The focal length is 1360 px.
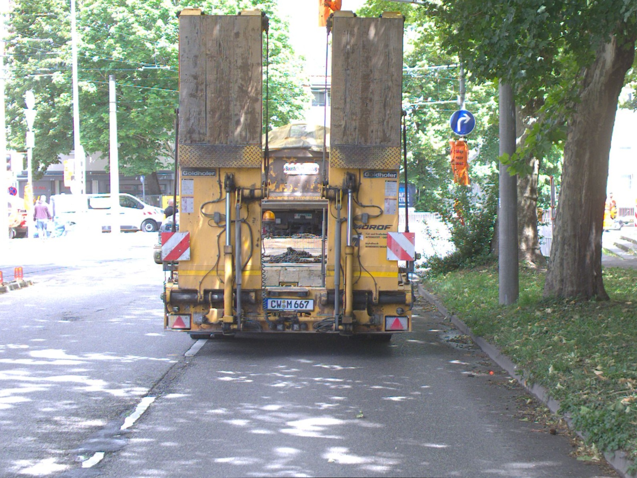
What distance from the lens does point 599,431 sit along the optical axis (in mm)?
8735

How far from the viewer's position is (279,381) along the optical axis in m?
12.2

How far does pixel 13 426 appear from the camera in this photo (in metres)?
9.50

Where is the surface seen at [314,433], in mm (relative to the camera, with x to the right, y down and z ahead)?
(-30, 1330, 9372)

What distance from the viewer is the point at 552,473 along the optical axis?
8.01 m

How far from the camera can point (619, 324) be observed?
14.8 metres

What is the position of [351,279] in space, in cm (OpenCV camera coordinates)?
(32, 39, 1330)

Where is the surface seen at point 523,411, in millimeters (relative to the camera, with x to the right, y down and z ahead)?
(1570, 1312, 10426)

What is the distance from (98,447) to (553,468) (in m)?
2.88

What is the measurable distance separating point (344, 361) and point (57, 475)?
623cm

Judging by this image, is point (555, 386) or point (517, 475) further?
point (555, 386)

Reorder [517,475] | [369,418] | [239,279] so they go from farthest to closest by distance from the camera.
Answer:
[239,279]
[369,418]
[517,475]

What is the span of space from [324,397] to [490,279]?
11741 mm

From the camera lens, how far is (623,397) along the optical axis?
9.59 m

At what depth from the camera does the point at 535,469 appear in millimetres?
8163

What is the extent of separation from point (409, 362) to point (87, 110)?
50.1 m

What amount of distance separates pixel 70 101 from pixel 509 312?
50.4 metres

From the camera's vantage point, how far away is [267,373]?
1296cm

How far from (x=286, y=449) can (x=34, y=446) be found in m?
1.62

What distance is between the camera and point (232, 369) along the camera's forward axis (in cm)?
1320

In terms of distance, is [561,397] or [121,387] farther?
[121,387]

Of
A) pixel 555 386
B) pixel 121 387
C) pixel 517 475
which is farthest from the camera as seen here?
pixel 121 387

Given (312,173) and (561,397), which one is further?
(312,173)
